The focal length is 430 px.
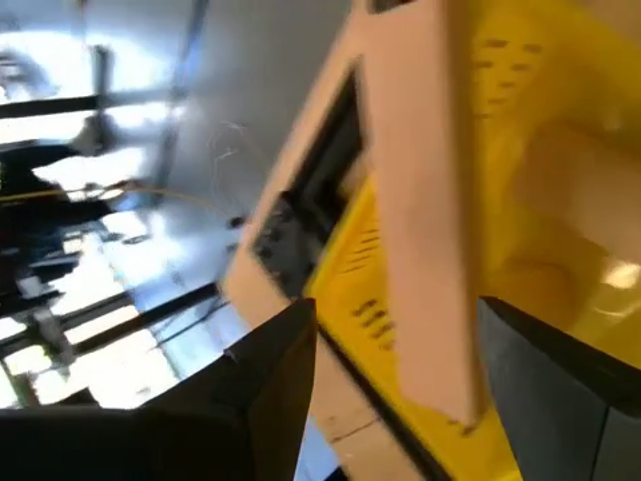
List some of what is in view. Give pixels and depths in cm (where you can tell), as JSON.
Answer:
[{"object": "bin", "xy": [626, 201], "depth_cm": 12.8}, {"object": "tan wood bar", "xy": [419, 201]}]

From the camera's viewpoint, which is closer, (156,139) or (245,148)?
(245,148)

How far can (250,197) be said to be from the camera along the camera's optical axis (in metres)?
1.872

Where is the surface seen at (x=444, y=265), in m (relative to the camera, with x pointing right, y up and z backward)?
(0.038, -0.008, -0.130)

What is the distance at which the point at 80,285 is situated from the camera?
3226 millimetres

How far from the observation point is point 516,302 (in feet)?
0.538

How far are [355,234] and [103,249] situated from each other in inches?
140.56

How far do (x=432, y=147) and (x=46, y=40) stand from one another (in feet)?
11.771

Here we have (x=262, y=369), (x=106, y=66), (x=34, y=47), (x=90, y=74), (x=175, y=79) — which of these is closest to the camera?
(x=262, y=369)

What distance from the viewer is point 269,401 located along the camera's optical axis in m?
0.068

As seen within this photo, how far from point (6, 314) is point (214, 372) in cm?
185.6

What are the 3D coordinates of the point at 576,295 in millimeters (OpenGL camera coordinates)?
(103, -22, -164)

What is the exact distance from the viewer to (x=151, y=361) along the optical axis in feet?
9.971

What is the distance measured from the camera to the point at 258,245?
283 millimetres

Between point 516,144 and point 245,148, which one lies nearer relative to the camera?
point 516,144

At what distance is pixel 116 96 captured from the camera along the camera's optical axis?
251.4 centimetres

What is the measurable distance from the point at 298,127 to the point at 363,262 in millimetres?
99

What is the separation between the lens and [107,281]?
10.936 ft
